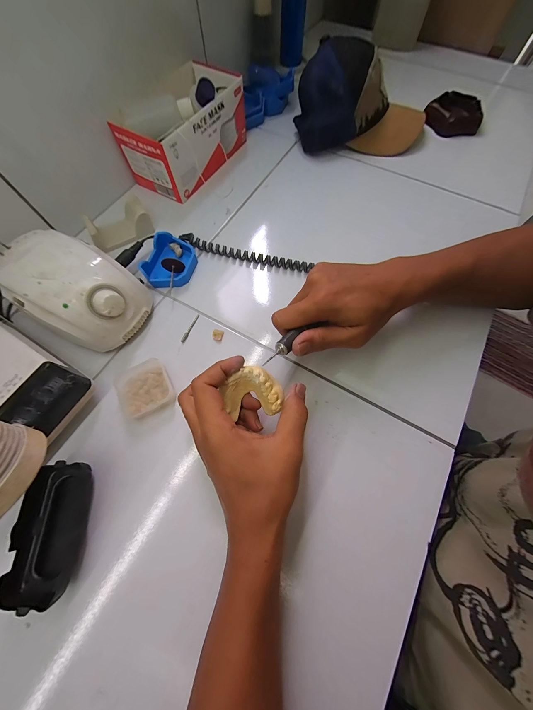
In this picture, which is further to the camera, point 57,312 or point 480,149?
point 480,149

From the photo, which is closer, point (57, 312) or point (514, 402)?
point (57, 312)

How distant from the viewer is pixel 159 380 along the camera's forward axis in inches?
11.06

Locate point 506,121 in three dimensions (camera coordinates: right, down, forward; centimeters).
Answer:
(68.5, -66.7, 68.8)

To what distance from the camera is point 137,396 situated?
0.916 feet

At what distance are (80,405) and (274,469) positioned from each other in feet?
0.716

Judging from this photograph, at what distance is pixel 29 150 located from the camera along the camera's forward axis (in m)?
0.446

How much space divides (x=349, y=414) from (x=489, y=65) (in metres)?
1.001

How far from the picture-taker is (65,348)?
0.303 metres

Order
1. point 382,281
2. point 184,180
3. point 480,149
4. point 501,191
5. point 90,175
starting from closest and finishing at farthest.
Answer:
point 382,281 → point 184,180 → point 90,175 → point 480,149 → point 501,191

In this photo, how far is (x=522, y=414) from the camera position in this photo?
1.097 m

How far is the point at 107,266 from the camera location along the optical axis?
0.274 m

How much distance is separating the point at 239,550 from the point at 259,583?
24 millimetres

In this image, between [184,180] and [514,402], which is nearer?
[184,180]

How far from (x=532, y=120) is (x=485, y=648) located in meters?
1.235

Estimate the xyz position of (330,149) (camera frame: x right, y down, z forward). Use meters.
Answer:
(0.119, -0.385, 0.452)

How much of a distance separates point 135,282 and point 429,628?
0.487m

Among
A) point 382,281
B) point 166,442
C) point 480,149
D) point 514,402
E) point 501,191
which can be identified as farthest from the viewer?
point 514,402

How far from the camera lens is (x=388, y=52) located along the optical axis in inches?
23.32

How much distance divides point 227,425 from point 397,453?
0.633 ft

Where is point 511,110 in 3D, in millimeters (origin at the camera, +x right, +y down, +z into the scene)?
(659, -658, 649)

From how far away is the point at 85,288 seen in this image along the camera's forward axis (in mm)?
256

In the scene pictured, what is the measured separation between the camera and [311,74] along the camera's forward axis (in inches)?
15.59
